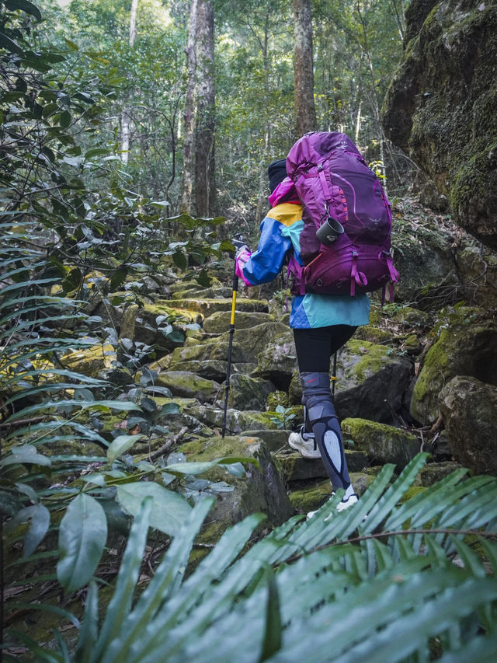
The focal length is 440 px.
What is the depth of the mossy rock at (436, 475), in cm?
328.9
